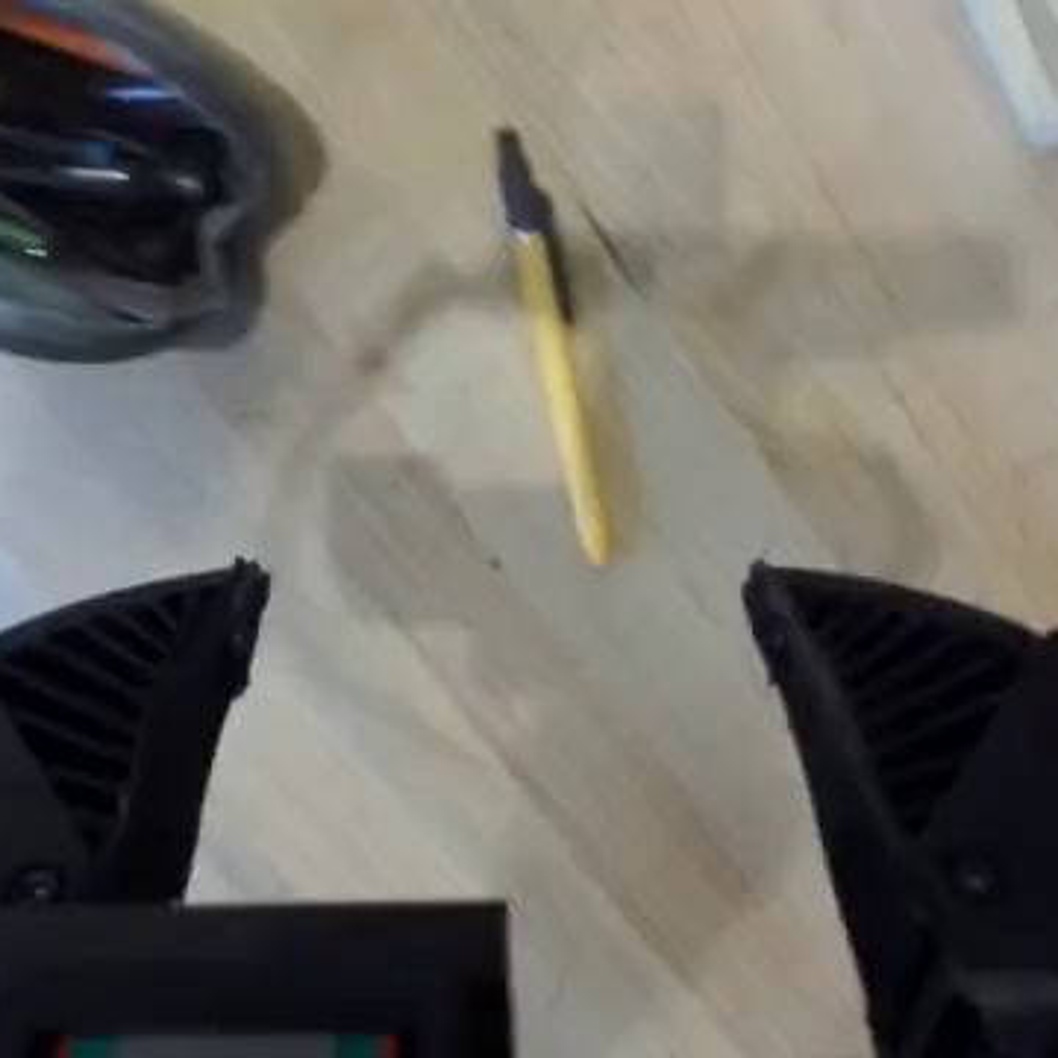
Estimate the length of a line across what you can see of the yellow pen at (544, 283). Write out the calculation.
Real span ≈ 14.5 cm
Endpoints: (514, 131), (601, 566)
Span in pixels = √((601 − 514)² + (566 − 131)²) = 444 px
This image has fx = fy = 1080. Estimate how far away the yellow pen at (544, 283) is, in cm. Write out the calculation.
Distance = focal length × real span / span in pixels = 1080 × 14.5 / 444 = 35.3 cm
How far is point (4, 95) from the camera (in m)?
0.28
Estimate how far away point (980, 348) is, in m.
0.35
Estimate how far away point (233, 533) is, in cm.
37.3
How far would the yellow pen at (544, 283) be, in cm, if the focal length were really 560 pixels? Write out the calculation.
Distance = focal length × real span / span in pixels = 560 × 14.5 / 444 = 18.3 cm
